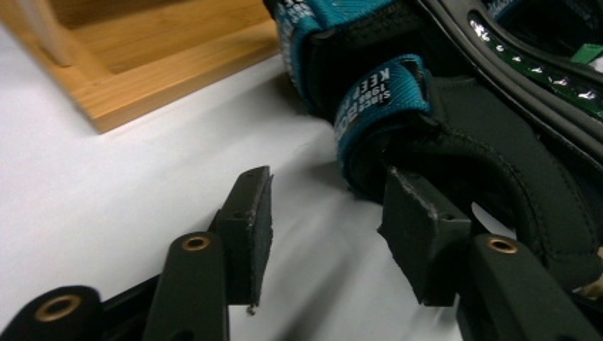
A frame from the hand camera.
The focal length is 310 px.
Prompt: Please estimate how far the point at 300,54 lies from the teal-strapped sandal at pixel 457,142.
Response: 0.065 m.

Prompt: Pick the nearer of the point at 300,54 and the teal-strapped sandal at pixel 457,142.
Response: The teal-strapped sandal at pixel 457,142.

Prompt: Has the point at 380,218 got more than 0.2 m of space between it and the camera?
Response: Nope.

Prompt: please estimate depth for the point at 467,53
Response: 0.102 m.

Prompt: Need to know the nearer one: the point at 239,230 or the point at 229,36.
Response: The point at 239,230.

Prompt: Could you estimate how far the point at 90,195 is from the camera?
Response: 0.118 m.

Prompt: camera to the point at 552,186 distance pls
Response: 0.089 m.

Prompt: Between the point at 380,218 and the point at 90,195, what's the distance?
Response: 0.120 m.

